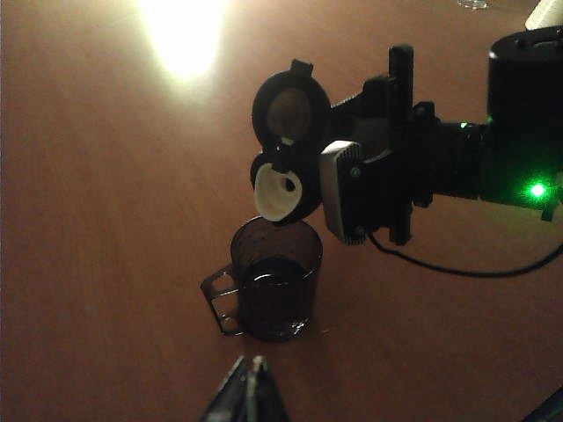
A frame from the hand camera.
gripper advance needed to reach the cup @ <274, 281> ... 98 mm
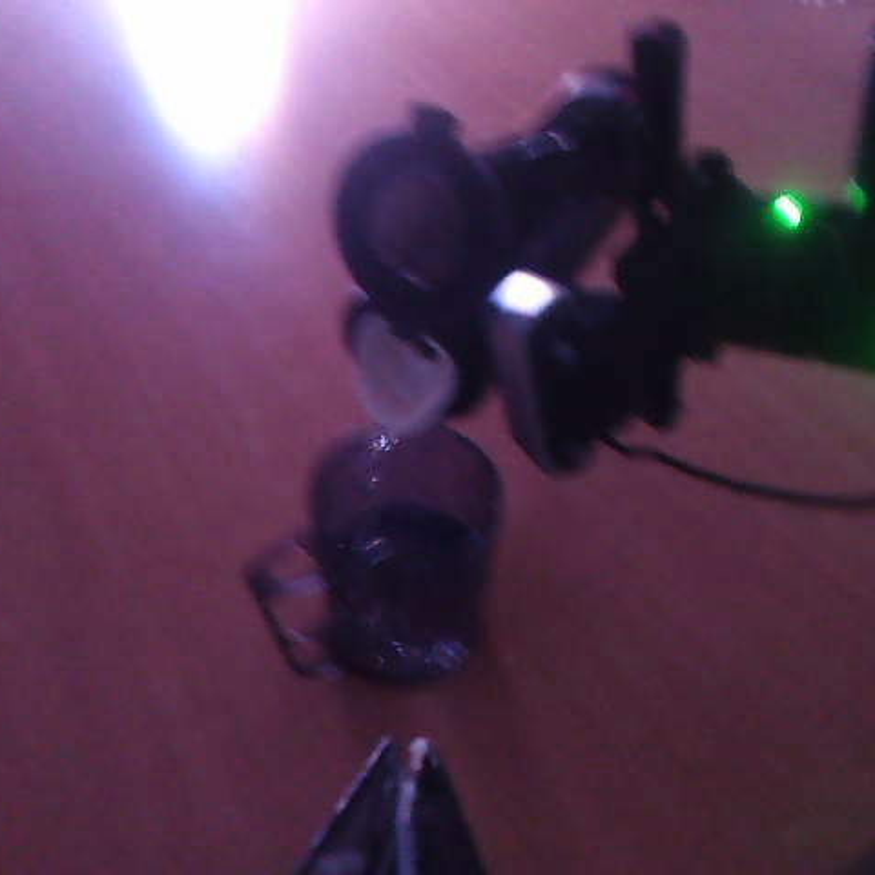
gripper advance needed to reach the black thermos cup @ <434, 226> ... 109 mm
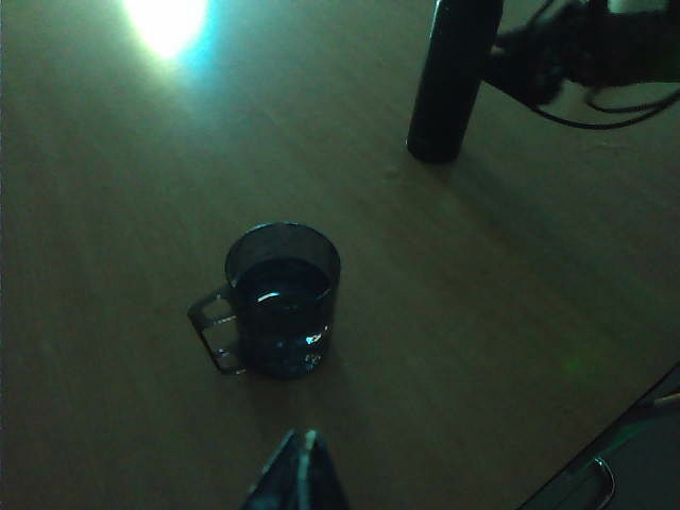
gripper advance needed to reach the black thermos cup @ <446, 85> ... 362 mm
